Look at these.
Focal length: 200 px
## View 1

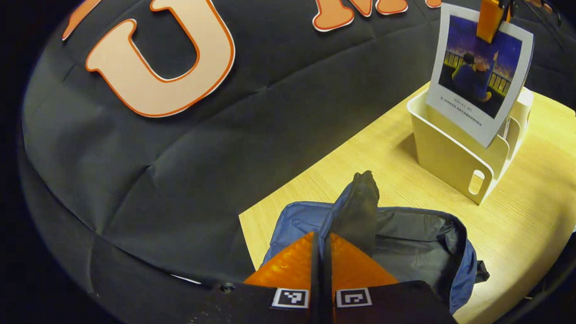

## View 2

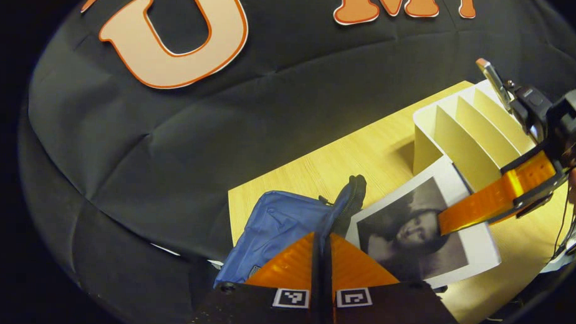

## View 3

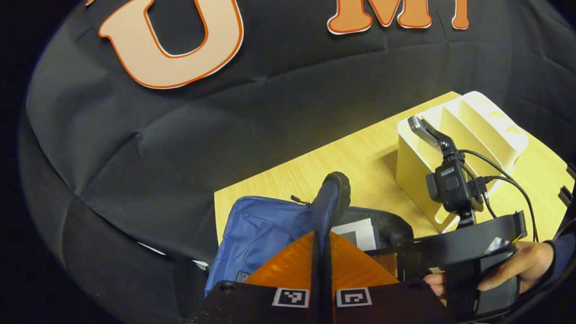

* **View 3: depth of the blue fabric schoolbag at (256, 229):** 38.7 centimetres
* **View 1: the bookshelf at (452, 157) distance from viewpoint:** 29.3 centimetres
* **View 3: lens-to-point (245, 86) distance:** 40.6 centimetres
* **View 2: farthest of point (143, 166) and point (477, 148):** point (143, 166)
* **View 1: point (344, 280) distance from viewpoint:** 7.9 centimetres
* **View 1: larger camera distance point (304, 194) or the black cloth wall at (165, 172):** point (304, 194)
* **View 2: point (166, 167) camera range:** 48.5 centimetres
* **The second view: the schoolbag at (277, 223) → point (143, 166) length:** 39.2 centimetres
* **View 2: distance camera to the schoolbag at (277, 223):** 38.2 centimetres
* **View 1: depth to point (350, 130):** 59.6 centimetres
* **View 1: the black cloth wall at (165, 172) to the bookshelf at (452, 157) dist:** 64.8 centimetres
